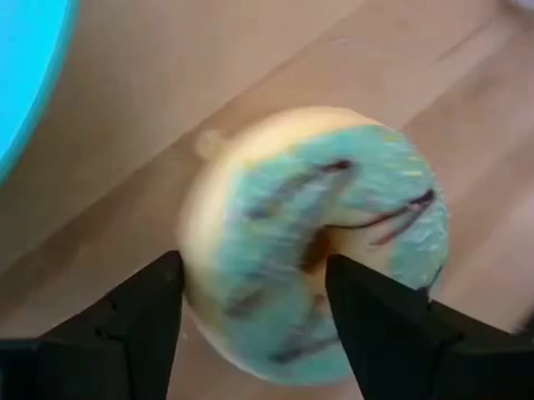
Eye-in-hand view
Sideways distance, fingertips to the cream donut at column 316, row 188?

1.4 cm to the right

